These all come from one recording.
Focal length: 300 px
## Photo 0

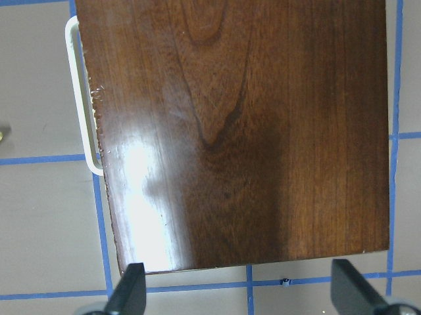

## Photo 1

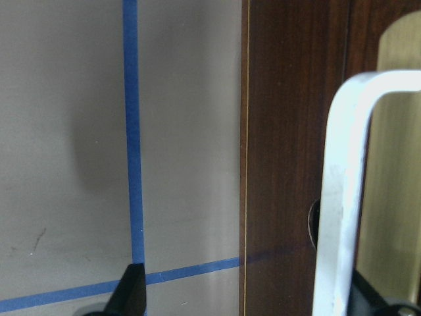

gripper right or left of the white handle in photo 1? left
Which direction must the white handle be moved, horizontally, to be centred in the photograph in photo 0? right
